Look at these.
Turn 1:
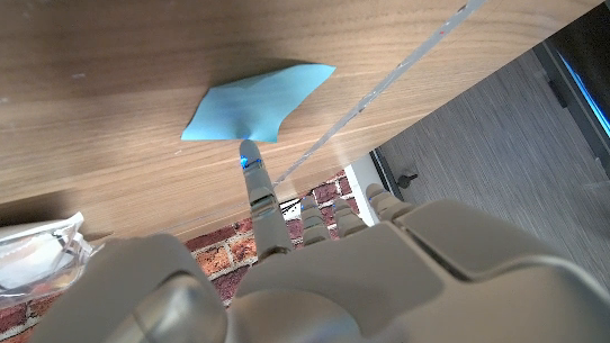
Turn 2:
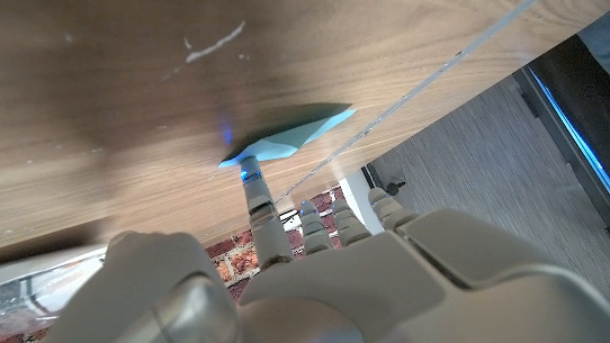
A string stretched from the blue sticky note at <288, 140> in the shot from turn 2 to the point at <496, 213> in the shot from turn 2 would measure 1.601 m.
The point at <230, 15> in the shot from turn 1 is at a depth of 0.093 m.
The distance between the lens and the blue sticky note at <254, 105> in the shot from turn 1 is 0.154 m.
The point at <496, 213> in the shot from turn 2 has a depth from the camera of 1.410 m.
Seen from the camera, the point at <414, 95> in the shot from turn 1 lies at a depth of 0.290 m.
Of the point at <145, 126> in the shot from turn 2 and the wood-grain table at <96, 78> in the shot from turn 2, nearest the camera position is the wood-grain table at <96, 78> in the shot from turn 2.
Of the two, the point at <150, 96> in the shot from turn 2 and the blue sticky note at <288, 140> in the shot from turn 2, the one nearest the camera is the point at <150, 96> in the shot from turn 2.
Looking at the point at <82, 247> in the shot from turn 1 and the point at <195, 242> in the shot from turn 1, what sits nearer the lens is the point at <82, 247> in the shot from turn 1.
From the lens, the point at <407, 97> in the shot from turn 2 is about 0.234 m away.
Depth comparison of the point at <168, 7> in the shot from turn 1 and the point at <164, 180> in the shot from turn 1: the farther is the point at <164, 180> in the shot from turn 1.
